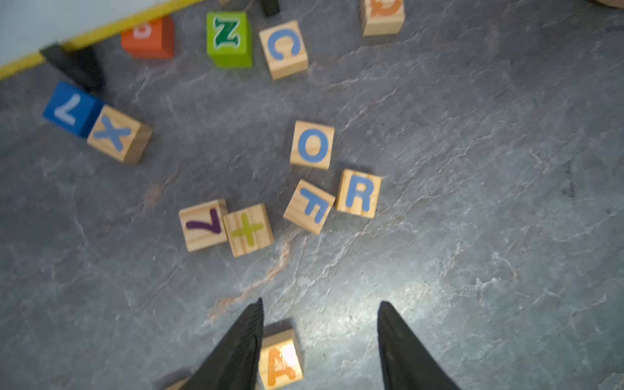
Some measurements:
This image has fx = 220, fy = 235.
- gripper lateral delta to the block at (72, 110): left by 176 millimetres
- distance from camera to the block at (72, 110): 159 millimetres
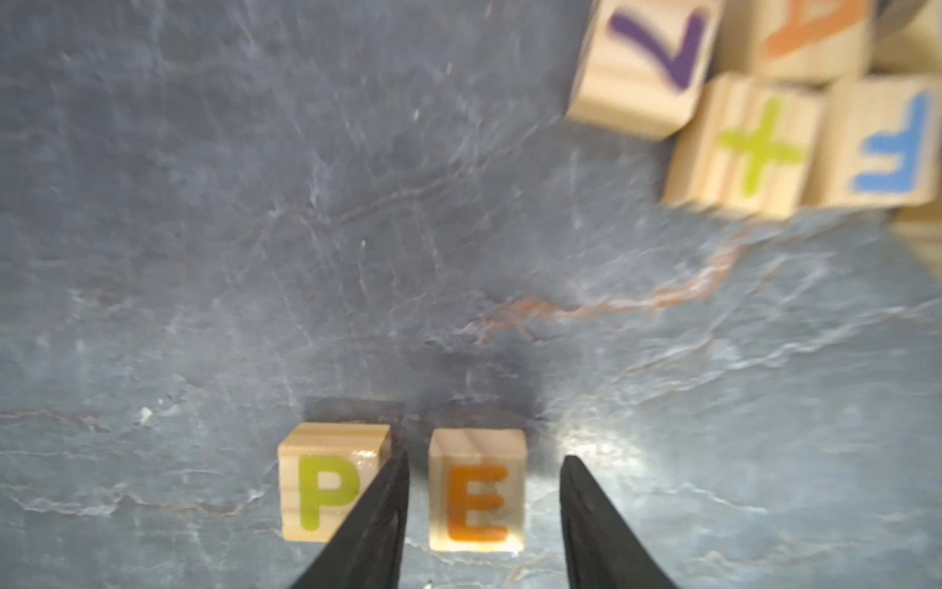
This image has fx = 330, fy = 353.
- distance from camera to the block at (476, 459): 97 millimetres
